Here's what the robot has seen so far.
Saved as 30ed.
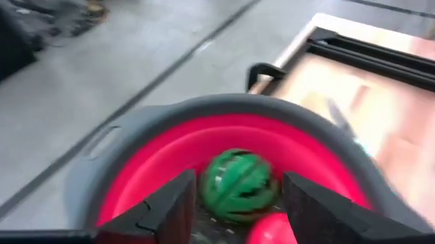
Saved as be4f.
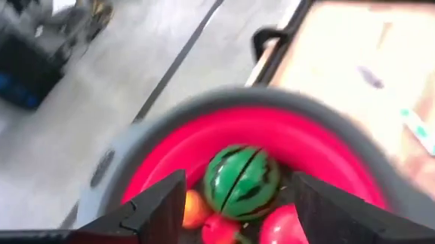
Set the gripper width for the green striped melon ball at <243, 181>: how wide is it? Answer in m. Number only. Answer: 0.054
